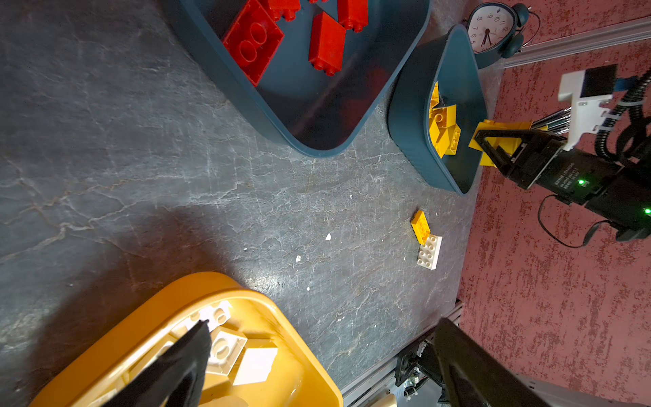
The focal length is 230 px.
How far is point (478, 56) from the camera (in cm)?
41.5
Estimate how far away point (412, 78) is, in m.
0.303
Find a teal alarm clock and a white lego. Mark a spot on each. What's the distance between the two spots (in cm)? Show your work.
Teal alarm clock: pixel (496, 21), depth: about 40.6 cm
White lego: pixel (428, 255), depth: about 45.4 cm
Difference in the image plane: about 41.1 cm
Depth difference = 45.4 - 40.6 = 4.8 cm
Total distance = sqrt(difference in the image plane^2 + depth difference^2) = sqrt(41.1^2 + 4.8^2) = 41.4 cm
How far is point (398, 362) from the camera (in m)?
0.480
